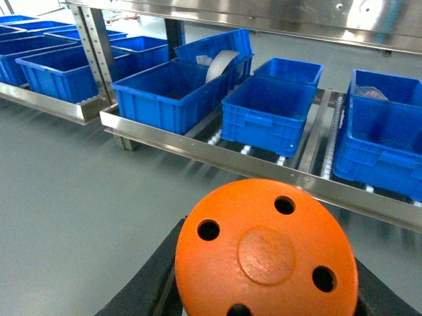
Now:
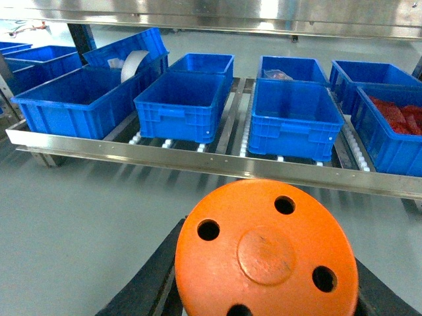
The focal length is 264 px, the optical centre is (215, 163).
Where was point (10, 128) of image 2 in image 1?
[103, 111]
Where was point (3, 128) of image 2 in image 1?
[96, 109]
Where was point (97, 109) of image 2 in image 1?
[185, 105]
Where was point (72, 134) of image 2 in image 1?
[157, 125]
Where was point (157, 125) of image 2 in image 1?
[239, 129]
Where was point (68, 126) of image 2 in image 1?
[155, 117]
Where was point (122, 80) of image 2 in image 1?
[208, 78]
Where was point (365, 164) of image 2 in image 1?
out of view
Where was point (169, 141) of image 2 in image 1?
[248, 147]
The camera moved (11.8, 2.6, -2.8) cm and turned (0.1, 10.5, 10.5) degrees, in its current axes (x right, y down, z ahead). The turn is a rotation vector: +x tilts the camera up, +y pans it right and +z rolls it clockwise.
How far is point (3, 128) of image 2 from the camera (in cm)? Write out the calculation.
Match in image 1: (96, 109)
Lens distortion: small
With the camera's turn undone = (96, 109) rotated by (-0.1, -10.5, -10.5) degrees = (23, 133)
Shift in x = 23 - 3 = 20 px
Pixels from centre = 23 - 215 = -192 px
Depth = (focal length × move right - pixels from centre × move ahead) / shift = (264 × 11.8 - (-192) × (-2.8)) / 20 = (3115.2 - 537.6) / 20 = 2577.6 / 20 = 128.9 cm
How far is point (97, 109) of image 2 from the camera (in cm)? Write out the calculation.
Match in image 1: (185, 105)
Lens distortion: small
With the camera's turn undone = (185, 105) rotated by (-0.1, -10.5, -10.5) degrees = (124, 114)
Shift in x = 124 - 97 = 27 px
Pixels from centre = 124 - 215 = -91 px
Depth = (focal length × move right - pixels from centre × move ahead) / shift = (264 × 11.8 - (-91) × (-2.8)) / 27 = (3115.2 - 254.8) / 27 = 2860.4 / 27 = 105.9 cm
